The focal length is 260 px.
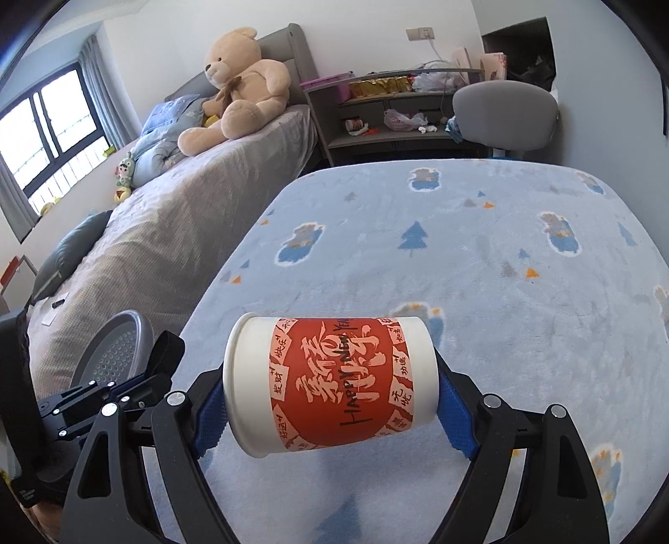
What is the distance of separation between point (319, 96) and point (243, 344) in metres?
1.316

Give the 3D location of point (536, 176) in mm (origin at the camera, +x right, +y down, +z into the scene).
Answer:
(349, -180, 317)

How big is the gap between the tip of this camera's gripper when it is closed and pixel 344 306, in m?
0.118

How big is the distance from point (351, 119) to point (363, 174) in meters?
1.089

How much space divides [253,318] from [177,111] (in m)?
1.909

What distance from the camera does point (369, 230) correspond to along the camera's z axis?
32.0 centimetres

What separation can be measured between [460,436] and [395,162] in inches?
19.00

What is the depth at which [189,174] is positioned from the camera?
0.719 meters

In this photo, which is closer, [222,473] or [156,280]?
[222,473]

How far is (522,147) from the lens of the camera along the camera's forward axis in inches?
22.17

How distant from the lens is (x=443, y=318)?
0.679 ft

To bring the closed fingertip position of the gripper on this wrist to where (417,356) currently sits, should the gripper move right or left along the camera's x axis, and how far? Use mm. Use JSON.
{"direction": "right", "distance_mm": 30}

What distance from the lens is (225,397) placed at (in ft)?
0.268

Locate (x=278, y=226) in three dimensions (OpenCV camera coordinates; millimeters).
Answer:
(-89, -84, 389)

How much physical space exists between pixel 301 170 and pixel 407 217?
1.107 m

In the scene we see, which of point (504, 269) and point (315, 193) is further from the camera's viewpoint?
point (315, 193)

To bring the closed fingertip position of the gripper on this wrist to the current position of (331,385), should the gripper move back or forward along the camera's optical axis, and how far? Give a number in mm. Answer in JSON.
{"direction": "back", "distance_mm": 44}

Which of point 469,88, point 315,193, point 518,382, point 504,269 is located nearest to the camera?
point 518,382

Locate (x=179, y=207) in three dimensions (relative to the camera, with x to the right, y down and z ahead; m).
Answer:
(-0.474, -0.221, 0.654)

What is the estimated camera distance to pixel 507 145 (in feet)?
1.910

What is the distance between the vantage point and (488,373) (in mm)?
161

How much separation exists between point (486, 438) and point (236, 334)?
0.311 feet

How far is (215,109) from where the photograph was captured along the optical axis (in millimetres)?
1308

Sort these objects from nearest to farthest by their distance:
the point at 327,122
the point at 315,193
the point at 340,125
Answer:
the point at 315,193 < the point at 327,122 < the point at 340,125

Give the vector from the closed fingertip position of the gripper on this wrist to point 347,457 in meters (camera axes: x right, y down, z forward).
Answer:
(0.007, 0.088, 0.021)

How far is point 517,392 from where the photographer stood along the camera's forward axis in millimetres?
142

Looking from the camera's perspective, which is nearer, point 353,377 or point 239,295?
point 353,377
